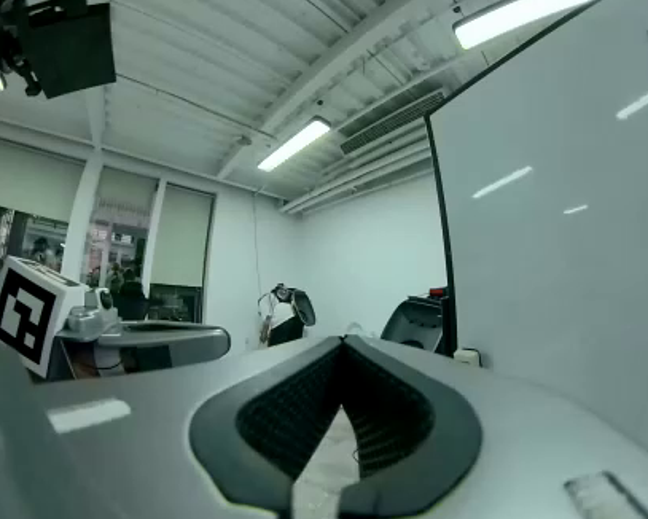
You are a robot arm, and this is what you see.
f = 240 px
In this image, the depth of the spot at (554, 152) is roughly 32 cm.
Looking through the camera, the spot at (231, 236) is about 361 cm away.
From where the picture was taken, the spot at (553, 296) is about 35 cm away.
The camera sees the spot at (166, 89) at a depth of 170 cm.
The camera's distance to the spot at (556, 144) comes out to 32 cm.
